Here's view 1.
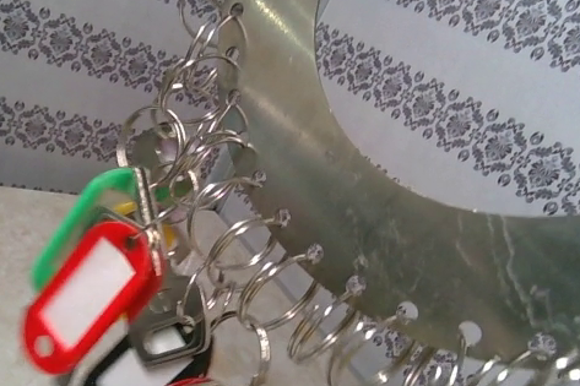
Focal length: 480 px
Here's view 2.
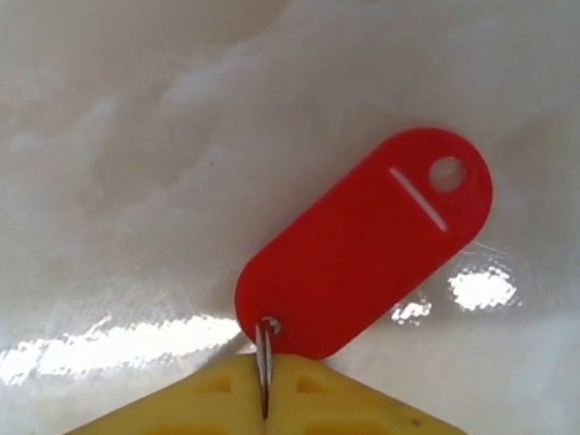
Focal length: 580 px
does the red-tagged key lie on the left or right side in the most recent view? right
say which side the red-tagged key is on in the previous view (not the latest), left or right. left
